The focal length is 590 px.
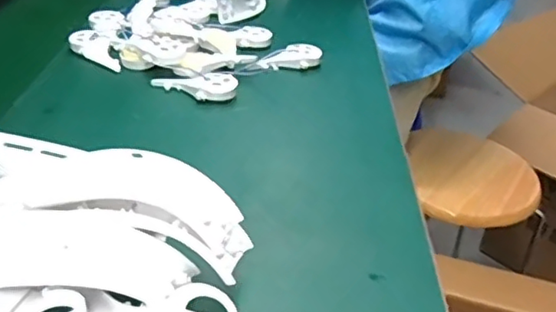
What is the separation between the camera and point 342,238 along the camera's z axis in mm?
460

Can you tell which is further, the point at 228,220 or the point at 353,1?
the point at 353,1

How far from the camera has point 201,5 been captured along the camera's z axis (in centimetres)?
84.6

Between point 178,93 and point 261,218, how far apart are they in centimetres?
23.1

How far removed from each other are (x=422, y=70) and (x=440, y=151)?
274 mm

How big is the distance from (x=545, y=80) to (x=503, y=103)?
0.745 metres

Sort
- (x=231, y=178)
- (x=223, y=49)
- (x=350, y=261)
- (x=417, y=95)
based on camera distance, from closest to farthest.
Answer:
(x=350, y=261), (x=231, y=178), (x=223, y=49), (x=417, y=95)

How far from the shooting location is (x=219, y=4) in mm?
837

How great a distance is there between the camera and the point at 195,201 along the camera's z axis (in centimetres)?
38.3

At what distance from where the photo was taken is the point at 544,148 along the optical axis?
1234 mm

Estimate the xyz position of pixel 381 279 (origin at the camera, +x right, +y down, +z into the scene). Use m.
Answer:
(0.074, 0.089, 0.422)

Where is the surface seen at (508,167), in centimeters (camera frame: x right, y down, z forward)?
(46.8, 2.3, 118.7)

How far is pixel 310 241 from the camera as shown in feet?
1.493

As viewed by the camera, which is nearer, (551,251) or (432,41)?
(432,41)

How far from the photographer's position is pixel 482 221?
103.7 cm

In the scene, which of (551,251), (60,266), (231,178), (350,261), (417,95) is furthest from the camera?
(551,251)

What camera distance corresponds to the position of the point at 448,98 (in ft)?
8.614

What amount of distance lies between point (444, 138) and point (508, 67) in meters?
0.836

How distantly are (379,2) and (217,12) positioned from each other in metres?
0.294

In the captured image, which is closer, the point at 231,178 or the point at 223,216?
the point at 223,216

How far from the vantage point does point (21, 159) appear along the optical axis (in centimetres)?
44.5

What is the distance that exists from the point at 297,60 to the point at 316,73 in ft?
0.092

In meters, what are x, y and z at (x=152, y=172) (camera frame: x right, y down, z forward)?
(-0.081, 0.010, 0.389)
